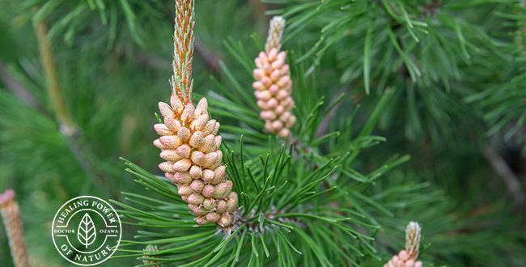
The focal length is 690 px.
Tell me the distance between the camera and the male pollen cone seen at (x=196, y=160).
Somewhere near 20.8 cm.
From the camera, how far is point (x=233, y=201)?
The depth is 22.3 cm.
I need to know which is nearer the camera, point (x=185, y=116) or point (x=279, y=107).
Looks like point (x=185, y=116).
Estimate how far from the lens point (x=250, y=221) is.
The camera is 23.4 cm from point (x=250, y=221).
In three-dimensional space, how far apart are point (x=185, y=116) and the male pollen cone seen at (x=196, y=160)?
1.4 cm or so.
